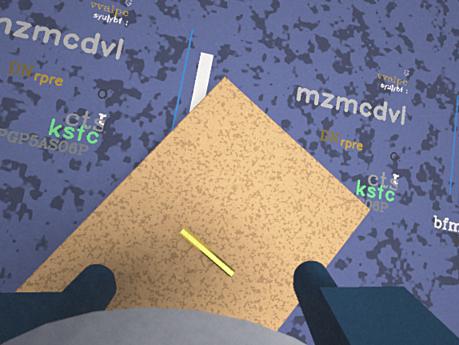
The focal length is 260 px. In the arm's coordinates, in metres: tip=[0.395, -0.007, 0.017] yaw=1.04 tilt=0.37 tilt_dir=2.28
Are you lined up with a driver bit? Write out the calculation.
Driver bit: at (207, 251)
Spot straight below the gripper: (202, 252)
Offset right in the picture ≈ 0.003 m
Offset up in the picture ≈ 0.001 m
Picture right, in the arm's axes = (cos(yaw), sin(yaw)) = (cos(1.04), sin(1.04)) = (0.506, 0.862)
Picture up, in the arm's axes = (-sin(yaw), cos(yaw)) = (-0.862, 0.506)
Move = offset right * picture right + offset up * picture up = 0.003 * (0.506, 0.862) + 0.001 * (-0.862, 0.506) = (0.001, 0.003) m
Goal = tip + move = (0.395, -0.007) + (0.001, 0.003) = (0.396, -0.004) m
Length of the move = sqrt(0.001^2 + 0.003^2) = 0.003 m
Lined up (within 0.02 m)? 0.003 < 0.02, so yes
